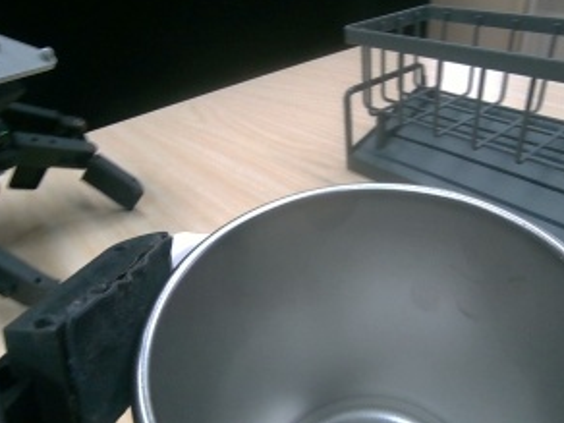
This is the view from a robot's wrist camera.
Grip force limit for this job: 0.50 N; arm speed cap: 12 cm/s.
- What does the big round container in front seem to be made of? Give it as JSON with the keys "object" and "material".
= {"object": "round container", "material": "metal"}
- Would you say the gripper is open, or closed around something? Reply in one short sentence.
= Only one dark finger is clearly in view, so I can't tell for sure whether the gripper is open or closed.
- Depth-wise, the spot at <111, 95> or the spot at <209, 217>: which comes first?
= spot at <209, 217>
- Is the spot at <520, 209> nearer the camera than the spot at <93, 138>, or is it the reverse?
= spot at <520, 209>
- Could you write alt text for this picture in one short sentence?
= A shiny round metal container sits close to the camera, with a dark wire rack and black robot parts on a pale wood-grain surface behind it.
- What depth would a depth sensor at the camera report for the spot at <89, 103>? [cm]
= 76.5
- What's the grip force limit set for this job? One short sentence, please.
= The grip force limit is 0.50 N.
- What is the depth value of the cup at <389, 306>? [cm]
= 9.9
